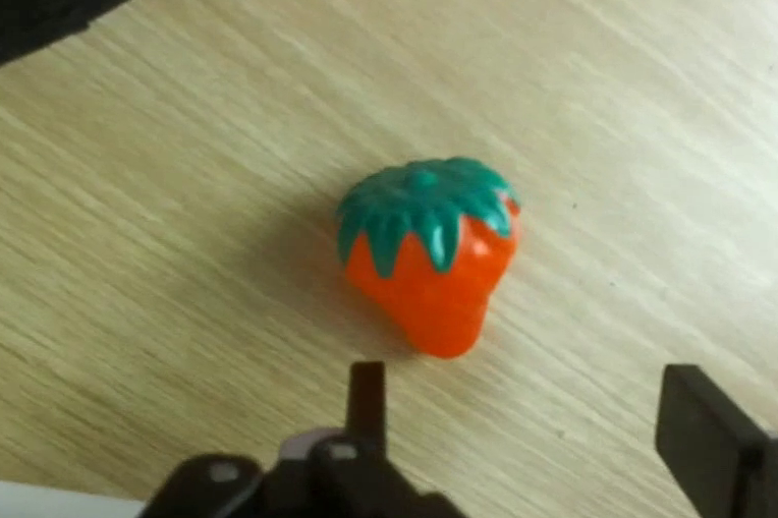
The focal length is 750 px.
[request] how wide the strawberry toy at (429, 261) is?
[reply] approximately 4.2 centimetres
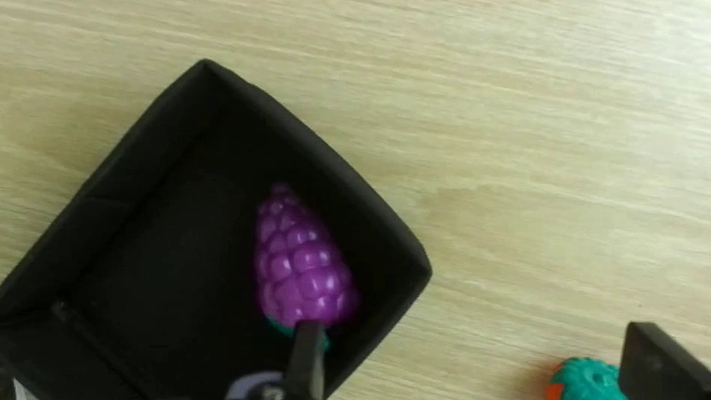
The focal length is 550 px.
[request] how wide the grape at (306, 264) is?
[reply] approximately 4.3 centimetres
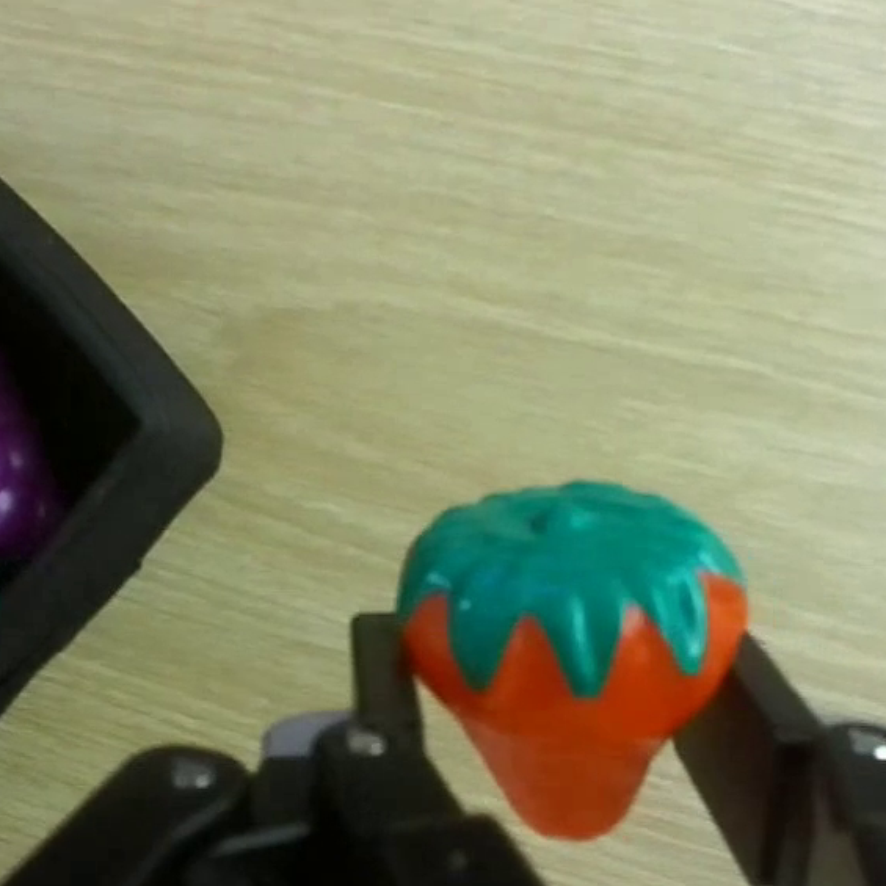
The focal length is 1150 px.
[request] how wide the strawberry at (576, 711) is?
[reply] approximately 4.2 centimetres
